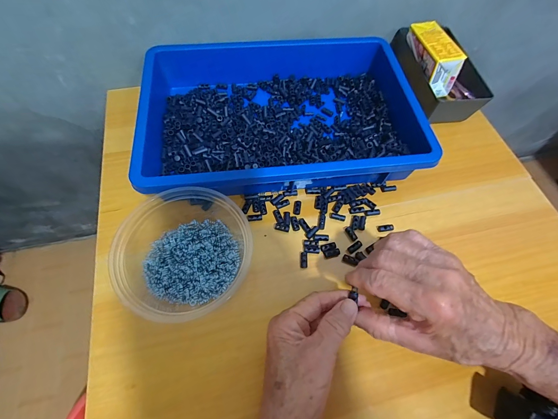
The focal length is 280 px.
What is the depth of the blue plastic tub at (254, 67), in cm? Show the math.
Opposite edges: (130, 155), (439, 143)
Actual span ≈ 44.7 cm
Span in pixels = sqrt((439 - 130)^2 + (155 - 143)^2) = 309 px
Depth = focal length * actual span / span in pixels = 280 * 44.7 / 309 = 40.5 cm
